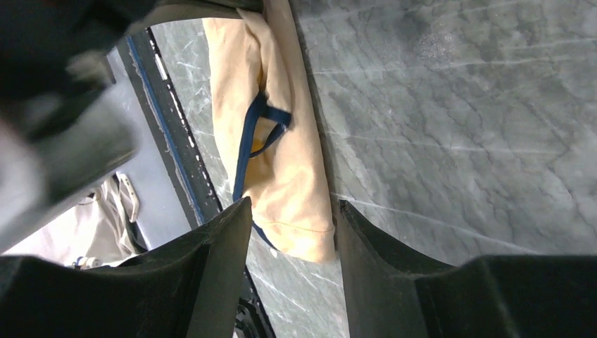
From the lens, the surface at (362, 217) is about 11.6 centimeters away.
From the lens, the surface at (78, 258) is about 95.0 centimeters away.
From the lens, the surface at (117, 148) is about 6.4 centimeters away.
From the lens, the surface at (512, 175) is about 12.0 centimeters away.
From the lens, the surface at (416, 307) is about 4.9 centimeters away.
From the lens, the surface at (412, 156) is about 15.0 centimeters away.
